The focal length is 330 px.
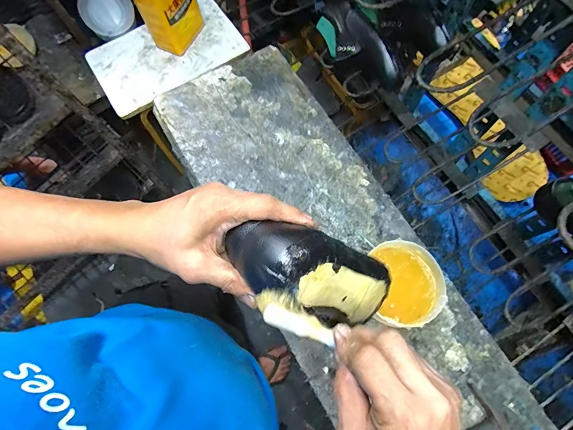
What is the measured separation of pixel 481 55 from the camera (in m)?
1.350

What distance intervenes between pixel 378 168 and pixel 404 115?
0.416 meters

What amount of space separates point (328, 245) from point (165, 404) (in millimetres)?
188

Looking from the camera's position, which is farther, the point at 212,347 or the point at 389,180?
the point at 389,180

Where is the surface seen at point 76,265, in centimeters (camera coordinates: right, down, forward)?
(-86.7, 20.9, 137.4)

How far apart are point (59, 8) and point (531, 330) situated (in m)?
1.836

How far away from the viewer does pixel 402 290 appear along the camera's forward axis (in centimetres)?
62.3

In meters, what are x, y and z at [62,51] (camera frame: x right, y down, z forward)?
(-0.826, -0.603, 1.247)

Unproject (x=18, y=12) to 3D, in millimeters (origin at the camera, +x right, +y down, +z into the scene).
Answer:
(-1035, -780, 1311)

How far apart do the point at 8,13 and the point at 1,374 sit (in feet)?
5.376

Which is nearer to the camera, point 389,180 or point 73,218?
point 73,218

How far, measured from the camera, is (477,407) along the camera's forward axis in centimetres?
59.2

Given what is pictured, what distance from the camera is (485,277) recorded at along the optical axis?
1.299 m

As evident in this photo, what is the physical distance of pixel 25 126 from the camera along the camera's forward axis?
0.773 metres

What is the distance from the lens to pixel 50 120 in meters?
0.780

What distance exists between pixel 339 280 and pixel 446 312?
42.8 cm

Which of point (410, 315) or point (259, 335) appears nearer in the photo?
point (410, 315)

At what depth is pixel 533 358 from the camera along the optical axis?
1.160 m

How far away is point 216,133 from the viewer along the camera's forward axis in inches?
30.47

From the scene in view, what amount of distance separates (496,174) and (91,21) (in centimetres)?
166.1

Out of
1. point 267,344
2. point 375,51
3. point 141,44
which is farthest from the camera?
point 267,344

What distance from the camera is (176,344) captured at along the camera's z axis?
0.332 m

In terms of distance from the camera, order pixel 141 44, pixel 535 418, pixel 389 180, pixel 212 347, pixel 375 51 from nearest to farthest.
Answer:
1. pixel 212 347
2. pixel 535 418
3. pixel 375 51
4. pixel 141 44
5. pixel 389 180
